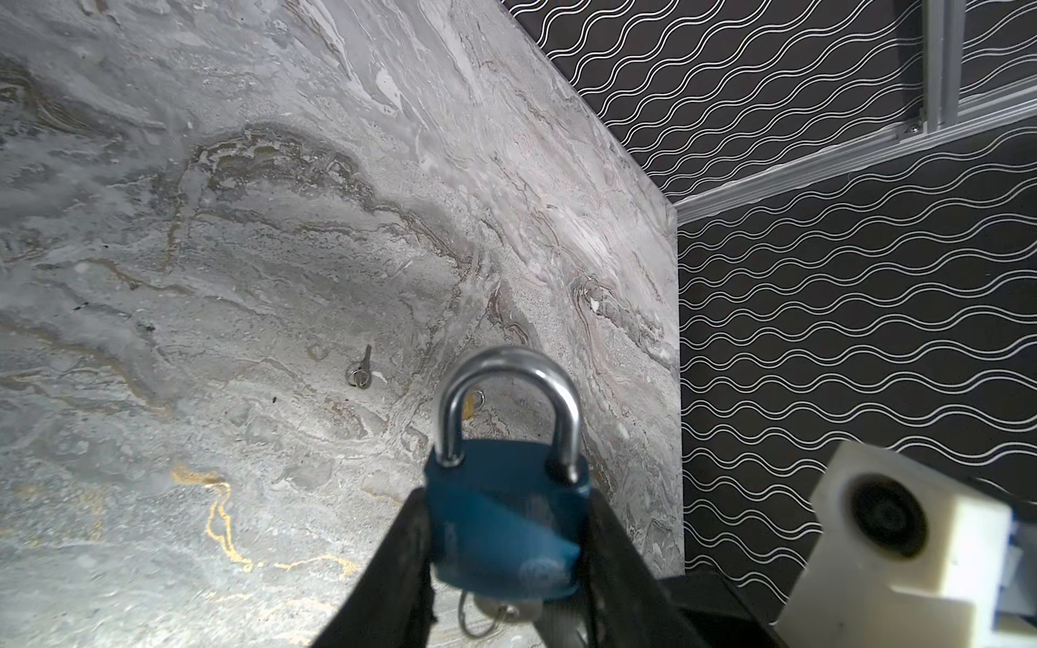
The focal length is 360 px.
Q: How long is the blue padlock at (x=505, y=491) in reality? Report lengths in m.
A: 0.054 metres.
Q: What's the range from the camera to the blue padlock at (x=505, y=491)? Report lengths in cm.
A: 7.9 centimetres.
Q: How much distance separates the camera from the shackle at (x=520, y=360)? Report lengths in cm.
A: 7.2 centimetres.
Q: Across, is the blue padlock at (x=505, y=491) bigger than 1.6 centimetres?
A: Yes.
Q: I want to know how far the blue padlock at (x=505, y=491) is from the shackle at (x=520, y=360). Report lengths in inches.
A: 1.1 inches.
